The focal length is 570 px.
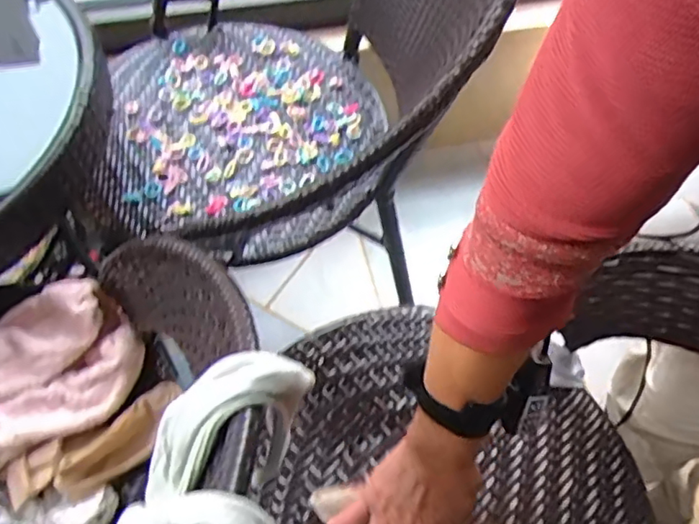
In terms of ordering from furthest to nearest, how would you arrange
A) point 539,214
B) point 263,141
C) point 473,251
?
point 263,141, point 473,251, point 539,214

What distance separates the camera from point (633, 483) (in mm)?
590

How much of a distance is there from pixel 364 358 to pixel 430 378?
228 millimetres

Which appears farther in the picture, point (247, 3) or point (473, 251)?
point (247, 3)

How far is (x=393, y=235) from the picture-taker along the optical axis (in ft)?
2.76

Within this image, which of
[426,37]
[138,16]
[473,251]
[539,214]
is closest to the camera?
[539,214]

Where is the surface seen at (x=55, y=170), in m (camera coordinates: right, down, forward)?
(-0.296, -0.092, 0.576)

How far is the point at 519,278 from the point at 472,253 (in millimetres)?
31

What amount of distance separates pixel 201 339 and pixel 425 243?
2.750 feet

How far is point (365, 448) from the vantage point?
600 mm

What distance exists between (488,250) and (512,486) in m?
0.36

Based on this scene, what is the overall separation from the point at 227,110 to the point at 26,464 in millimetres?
530

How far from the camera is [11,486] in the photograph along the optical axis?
0.56 meters

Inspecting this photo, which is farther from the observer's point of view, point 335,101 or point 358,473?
point 335,101

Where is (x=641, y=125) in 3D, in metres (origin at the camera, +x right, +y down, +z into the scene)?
(0.119, -0.056, 0.233)

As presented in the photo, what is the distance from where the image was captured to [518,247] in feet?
1.02

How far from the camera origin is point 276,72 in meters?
0.90

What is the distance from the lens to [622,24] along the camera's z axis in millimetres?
215

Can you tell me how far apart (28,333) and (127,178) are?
26.6cm

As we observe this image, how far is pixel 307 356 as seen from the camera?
2.107ft

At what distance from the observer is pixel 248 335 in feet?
1.25

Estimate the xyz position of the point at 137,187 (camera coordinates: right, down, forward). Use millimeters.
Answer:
(-283, -100, 764)

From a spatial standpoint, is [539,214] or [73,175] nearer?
[539,214]
